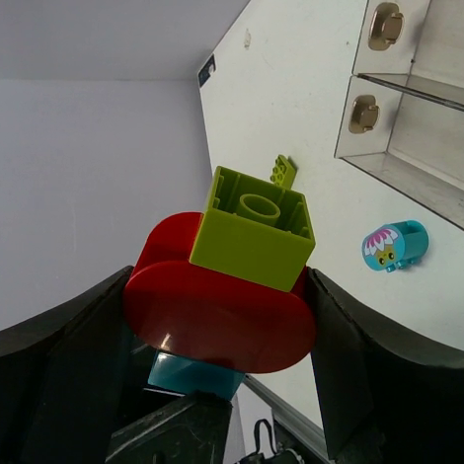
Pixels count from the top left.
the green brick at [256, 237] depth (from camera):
105 mm
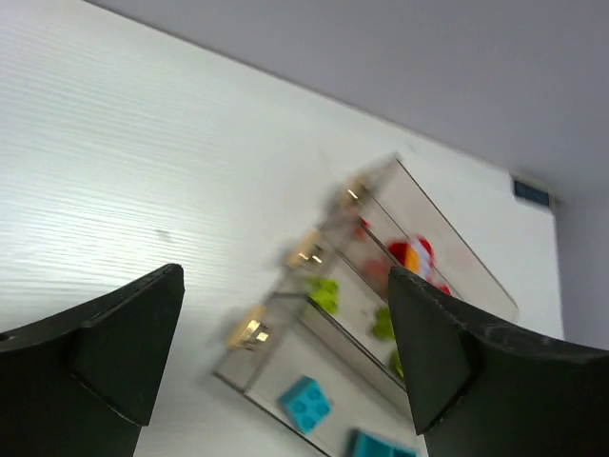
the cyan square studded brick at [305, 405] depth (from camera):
297 mm
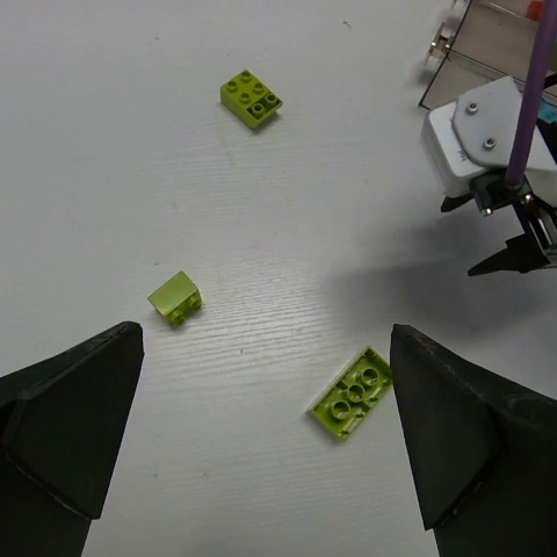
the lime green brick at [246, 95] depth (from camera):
393 mm
